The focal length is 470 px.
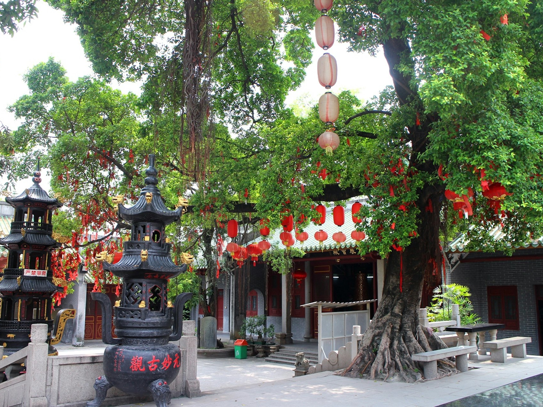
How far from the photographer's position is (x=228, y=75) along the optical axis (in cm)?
1088

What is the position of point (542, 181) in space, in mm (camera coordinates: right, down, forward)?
(3467, -287, 6131)

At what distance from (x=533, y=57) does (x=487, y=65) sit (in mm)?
2578

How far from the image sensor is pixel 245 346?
16.2m

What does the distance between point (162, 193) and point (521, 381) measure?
7.85 metres

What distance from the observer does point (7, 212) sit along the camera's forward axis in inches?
750

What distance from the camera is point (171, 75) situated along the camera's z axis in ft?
27.8

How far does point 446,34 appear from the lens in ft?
19.4

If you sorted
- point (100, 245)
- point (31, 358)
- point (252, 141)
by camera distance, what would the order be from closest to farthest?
point (31, 358) < point (252, 141) < point (100, 245)

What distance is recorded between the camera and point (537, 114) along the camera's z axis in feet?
20.8

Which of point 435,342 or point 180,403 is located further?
point 435,342

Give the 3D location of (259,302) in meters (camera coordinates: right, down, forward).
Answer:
(-0.52, 4.32, 20.49)

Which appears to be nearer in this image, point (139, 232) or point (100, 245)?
point (139, 232)

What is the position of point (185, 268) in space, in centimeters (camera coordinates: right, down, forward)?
(-125, 95, 682)

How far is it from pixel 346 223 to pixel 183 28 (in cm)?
914

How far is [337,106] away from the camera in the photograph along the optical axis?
23.3 ft

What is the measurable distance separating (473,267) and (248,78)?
914 cm

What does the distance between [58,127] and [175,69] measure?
4.23 m

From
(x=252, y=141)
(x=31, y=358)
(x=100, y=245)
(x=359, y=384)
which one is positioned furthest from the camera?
(x=100, y=245)

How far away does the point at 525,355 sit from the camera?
426 inches

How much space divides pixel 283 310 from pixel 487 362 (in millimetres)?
8771

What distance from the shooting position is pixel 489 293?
561 inches

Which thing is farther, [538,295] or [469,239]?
[538,295]
